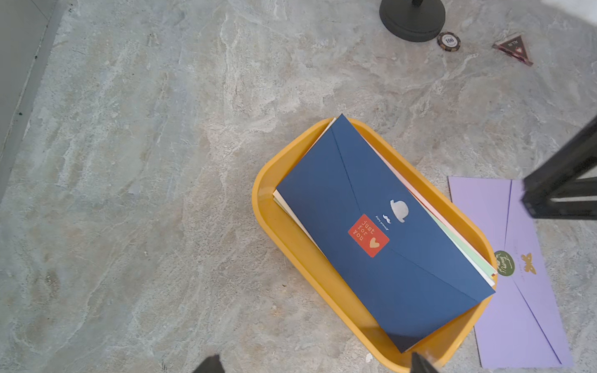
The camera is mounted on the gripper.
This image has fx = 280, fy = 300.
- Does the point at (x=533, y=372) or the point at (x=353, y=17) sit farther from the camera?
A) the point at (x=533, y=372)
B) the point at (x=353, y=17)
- B) the point at (x=353, y=17)
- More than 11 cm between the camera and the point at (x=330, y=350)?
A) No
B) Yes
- B) Yes
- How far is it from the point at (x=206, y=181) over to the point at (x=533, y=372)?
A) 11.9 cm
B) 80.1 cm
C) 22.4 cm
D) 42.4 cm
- D) 42.4 cm
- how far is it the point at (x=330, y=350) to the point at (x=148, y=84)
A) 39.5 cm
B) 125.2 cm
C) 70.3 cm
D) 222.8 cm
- A) 39.5 cm
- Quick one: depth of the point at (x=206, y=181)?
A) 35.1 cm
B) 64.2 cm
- A) 35.1 cm
